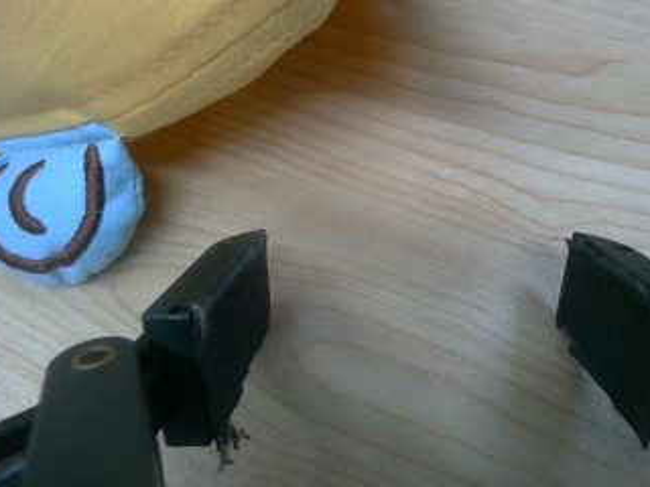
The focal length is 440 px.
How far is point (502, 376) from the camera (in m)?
0.099
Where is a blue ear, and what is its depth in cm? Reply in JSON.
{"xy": [51, 210], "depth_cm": 9.7}
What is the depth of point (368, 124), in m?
0.135
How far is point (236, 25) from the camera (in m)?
0.082
